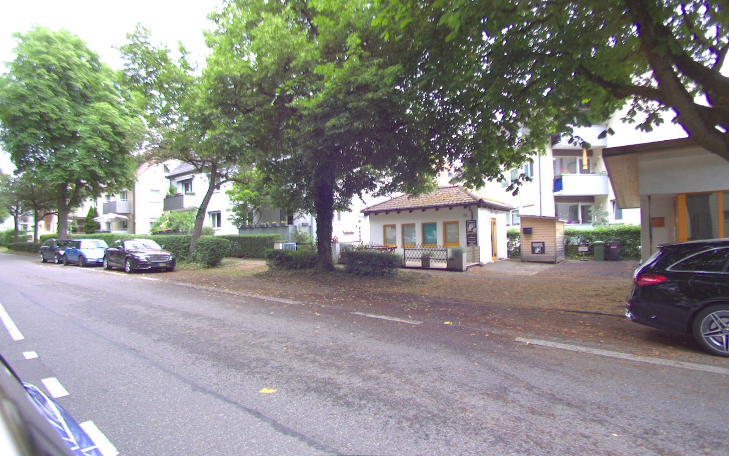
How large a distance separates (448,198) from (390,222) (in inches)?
128

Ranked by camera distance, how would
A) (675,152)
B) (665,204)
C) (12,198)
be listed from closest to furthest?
(675,152) < (665,204) < (12,198)

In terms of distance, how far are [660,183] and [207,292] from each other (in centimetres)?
1338

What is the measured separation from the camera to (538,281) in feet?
37.8

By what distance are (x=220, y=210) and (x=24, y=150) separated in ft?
42.2

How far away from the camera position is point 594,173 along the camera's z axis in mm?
22482

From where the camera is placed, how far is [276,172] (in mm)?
13798

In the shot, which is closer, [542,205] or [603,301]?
[603,301]

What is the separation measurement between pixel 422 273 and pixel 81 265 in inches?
669

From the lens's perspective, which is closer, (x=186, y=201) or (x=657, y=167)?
(x=657, y=167)

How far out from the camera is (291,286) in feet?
37.6

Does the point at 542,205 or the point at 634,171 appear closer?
the point at 634,171

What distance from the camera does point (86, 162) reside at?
85.4ft

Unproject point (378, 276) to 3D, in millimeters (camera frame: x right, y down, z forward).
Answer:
(602, 1443, 11409)

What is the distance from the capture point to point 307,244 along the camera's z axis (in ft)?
75.6

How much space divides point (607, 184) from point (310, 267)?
712 inches

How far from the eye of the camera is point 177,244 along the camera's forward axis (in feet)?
60.6

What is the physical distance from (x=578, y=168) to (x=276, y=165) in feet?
60.5

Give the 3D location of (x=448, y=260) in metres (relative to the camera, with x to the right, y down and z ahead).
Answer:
(3.56, 1.27, 14.93)

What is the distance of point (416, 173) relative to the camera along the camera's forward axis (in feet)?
42.9

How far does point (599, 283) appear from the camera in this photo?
34.7 feet

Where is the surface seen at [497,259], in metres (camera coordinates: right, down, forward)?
(7.01, 1.60, 19.09)

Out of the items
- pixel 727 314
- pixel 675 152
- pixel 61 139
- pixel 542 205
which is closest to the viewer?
pixel 727 314
